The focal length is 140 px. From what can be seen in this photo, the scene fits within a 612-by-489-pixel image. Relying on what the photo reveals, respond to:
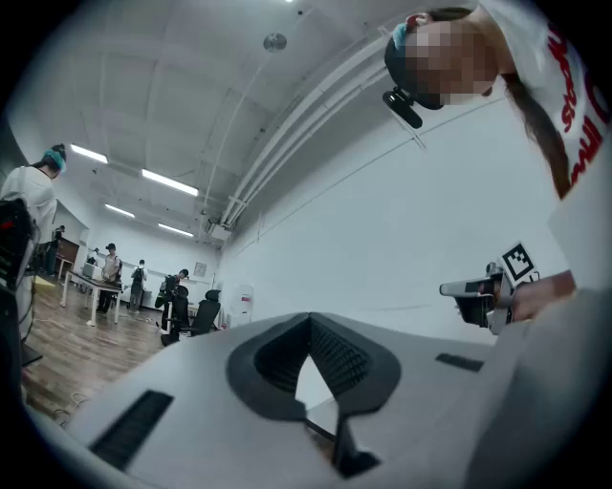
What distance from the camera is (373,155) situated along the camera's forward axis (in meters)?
1.016

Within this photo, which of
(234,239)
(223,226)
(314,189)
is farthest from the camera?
(234,239)

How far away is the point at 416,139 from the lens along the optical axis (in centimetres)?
73.6

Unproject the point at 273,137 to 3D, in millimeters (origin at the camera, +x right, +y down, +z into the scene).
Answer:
(-359, -1166, 1333)

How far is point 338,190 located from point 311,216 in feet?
1.214

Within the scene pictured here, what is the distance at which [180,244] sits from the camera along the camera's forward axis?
13.587ft

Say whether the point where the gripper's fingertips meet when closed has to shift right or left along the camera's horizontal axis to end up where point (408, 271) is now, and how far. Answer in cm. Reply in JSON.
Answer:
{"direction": "right", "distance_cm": 52.7}

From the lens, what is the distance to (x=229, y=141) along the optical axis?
207.1 centimetres

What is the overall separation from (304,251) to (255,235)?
1.505 metres

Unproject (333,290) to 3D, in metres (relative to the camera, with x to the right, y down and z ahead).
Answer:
(0.189, 0.340, 0.993)

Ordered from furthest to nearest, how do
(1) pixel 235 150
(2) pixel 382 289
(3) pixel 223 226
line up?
(3) pixel 223 226 → (1) pixel 235 150 → (2) pixel 382 289

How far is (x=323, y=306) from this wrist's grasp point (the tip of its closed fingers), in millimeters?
1001

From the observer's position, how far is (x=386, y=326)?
65.0 centimetres

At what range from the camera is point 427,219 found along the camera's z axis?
2.080ft

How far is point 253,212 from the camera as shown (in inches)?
119.77

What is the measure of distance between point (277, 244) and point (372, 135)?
1.595 metres

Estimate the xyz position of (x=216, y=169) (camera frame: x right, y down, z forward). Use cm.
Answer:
(-187.4, -154.5, 249.8)

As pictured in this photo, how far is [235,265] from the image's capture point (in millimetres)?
3075

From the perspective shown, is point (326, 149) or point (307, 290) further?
point (326, 149)

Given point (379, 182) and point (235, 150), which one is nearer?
point (379, 182)

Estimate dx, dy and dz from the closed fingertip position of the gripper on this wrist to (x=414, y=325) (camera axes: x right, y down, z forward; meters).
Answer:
(0.518, 0.347, 0.439)

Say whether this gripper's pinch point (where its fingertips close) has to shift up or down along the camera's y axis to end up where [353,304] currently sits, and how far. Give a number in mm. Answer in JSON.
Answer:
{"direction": "down", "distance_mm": 331}

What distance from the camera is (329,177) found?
4.539ft

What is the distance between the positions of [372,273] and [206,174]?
3519 mm

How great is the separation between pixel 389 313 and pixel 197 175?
3873 millimetres

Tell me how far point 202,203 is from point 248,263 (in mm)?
2343
